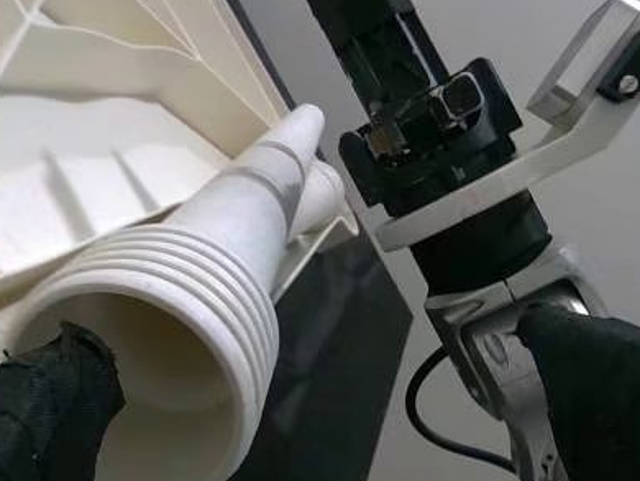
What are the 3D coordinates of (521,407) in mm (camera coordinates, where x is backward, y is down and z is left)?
(-242, 61, -73)

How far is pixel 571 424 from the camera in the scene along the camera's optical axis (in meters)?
0.091

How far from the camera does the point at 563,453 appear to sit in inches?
3.63

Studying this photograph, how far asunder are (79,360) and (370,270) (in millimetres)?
493

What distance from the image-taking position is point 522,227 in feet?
0.783

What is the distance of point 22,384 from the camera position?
0.074 metres

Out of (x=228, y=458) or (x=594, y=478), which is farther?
(x=228, y=458)

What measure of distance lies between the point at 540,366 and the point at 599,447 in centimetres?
2.0

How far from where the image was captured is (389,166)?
230 mm

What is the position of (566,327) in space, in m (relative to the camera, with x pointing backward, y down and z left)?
(-0.096, 0.013, -0.035)

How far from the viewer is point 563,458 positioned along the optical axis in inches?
3.63

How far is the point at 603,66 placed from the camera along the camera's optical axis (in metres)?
0.220

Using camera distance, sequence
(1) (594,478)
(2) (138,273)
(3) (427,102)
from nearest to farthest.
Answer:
(1) (594,478) → (2) (138,273) → (3) (427,102)

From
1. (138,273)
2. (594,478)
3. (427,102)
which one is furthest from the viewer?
(427,102)

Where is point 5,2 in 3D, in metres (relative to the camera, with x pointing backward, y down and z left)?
(-0.186, -0.068, 0.090)

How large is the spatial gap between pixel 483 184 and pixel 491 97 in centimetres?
2.8

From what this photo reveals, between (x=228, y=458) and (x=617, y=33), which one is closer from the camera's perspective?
(x=228, y=458)

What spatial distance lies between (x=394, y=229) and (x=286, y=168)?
4.6 centimetres

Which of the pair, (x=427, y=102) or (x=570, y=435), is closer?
(x=570, y=435)

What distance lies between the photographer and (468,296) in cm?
24.5

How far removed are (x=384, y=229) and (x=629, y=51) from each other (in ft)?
0.309

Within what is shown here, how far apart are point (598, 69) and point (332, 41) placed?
0.282ft

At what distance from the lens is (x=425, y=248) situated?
0.247 meters
